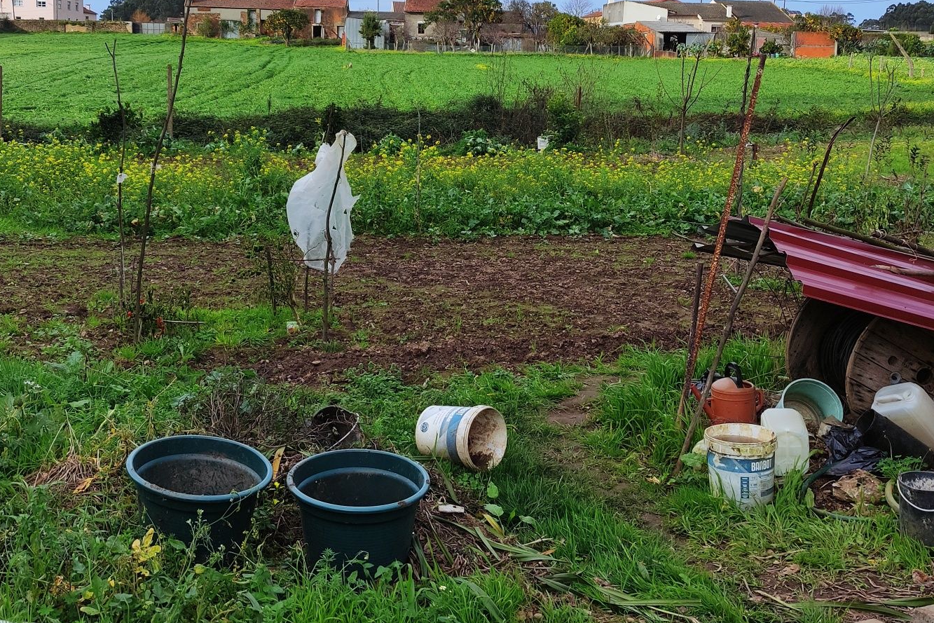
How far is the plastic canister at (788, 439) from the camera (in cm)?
437.9
